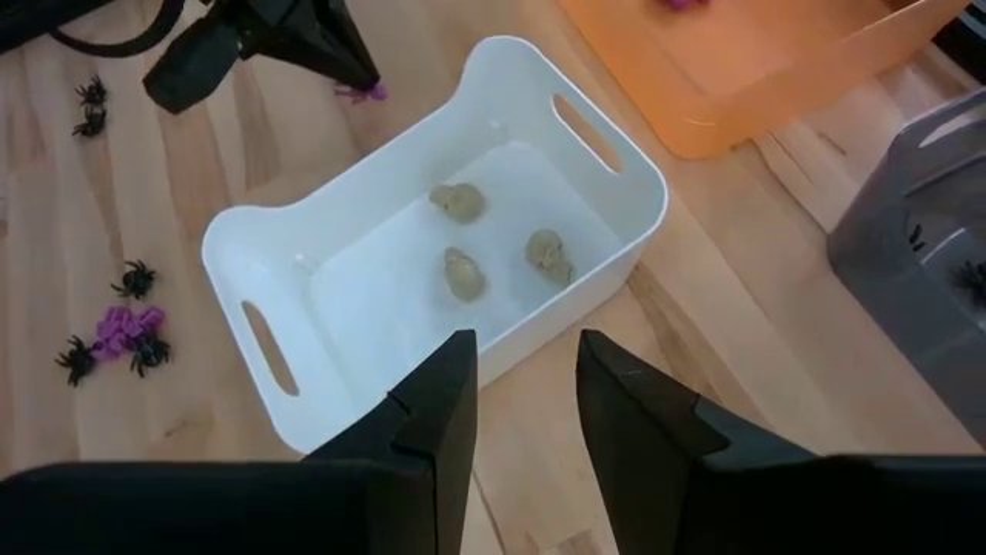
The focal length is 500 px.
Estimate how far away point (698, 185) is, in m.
0.296
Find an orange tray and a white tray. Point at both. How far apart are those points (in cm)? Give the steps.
Orange tray: at (724, 67), depth ≈ 32.1 cm
White tray: at (330, 259), depth ≈ 31.6 cm
Difference across the image ≈ 28.1 cm
Depth difference = 32.1 - 31.6 = 0.5 cm
Straight-line distance = sqrt(difference across the image^2 + depth difference^2) = sqrt(28.1^2 + 0.5^2) = 28.1 cm
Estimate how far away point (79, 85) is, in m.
0.430
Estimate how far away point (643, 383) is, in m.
0.080
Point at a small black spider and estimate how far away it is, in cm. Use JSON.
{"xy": [139, 278], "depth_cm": 34.0}
